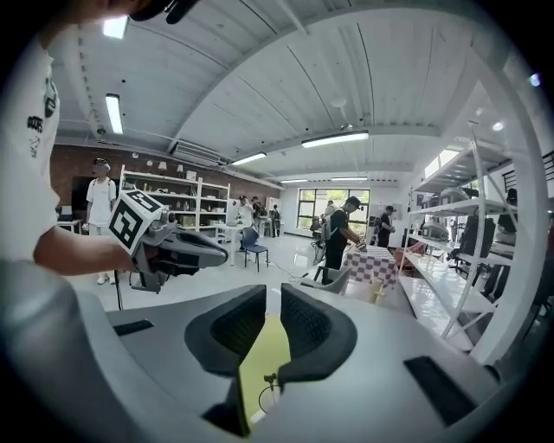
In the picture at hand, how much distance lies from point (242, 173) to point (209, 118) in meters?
2.881

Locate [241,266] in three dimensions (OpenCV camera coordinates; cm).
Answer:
(-72.8, 99.4, 266.7)

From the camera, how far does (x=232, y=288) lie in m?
1.834

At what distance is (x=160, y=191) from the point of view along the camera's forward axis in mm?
2599

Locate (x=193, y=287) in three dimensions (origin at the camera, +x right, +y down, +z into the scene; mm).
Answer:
(-1246, 1030, 1661)

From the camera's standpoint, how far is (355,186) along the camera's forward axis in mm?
4833

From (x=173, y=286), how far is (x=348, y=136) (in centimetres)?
359.4

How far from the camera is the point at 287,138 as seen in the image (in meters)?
2.707

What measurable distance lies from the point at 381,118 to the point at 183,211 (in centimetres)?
473.9

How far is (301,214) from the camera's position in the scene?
205.23 inches

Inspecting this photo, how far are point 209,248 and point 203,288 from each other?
205.5 centimetres

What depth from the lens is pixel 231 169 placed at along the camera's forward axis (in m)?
4.522

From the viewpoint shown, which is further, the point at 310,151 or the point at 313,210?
the point at 313,210

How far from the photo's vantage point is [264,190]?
571.8 cm

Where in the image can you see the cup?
[258, 401]

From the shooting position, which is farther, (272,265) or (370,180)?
(370,180)

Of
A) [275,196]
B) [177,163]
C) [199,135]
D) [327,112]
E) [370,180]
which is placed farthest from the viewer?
[275,196]

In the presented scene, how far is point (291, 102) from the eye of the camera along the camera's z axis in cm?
162.4
